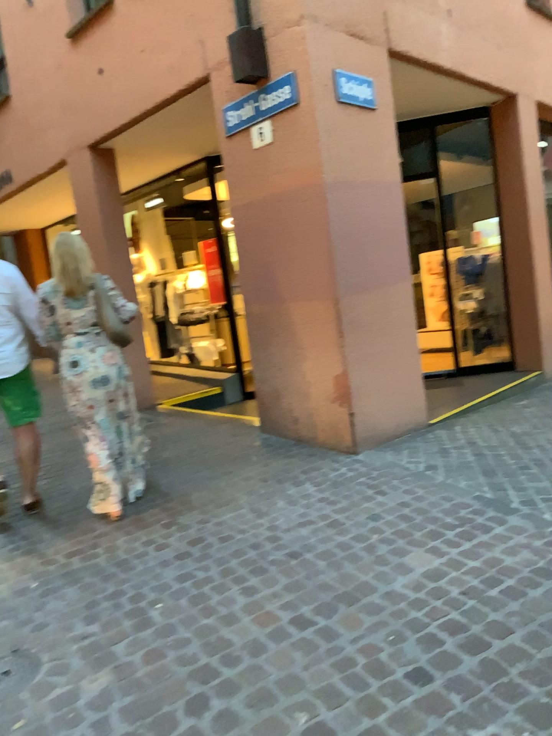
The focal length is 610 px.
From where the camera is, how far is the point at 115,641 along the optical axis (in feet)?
7.48

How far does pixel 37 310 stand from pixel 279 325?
164cm

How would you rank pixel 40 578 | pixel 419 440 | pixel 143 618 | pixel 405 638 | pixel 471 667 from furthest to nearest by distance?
pixel 419 440
pixel 40 578
pixel 143 618
pixel 405 638
pixel 471 667

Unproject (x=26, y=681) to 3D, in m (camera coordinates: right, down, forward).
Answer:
(-0.86, 1.10, 2.11)

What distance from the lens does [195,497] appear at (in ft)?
12.0

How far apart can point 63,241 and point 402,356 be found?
103 inches

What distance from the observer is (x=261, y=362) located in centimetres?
460

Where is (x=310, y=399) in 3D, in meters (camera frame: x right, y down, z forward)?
(0.25, 0.28, 4.28)

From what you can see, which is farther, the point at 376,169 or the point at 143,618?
the point at 376,169

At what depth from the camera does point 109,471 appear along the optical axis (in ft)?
11.5

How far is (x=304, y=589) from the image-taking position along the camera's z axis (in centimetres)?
249

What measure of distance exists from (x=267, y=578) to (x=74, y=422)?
5.48ft

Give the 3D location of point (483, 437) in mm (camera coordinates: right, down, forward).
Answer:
(1468, 543, 4324)

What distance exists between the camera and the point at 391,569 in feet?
8.43

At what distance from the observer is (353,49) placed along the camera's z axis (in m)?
4.48

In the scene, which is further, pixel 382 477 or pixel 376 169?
pixel 376 169

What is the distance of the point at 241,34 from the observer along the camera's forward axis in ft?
13.3

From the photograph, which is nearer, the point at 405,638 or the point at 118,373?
the point at 405,638

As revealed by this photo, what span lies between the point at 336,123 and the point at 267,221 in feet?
2.75

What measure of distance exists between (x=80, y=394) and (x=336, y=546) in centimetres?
171

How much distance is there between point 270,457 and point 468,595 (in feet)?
6.91

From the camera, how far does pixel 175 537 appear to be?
3.13m

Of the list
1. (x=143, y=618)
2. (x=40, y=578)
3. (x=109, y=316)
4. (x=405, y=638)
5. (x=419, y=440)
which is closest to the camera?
(x=405, y=638)
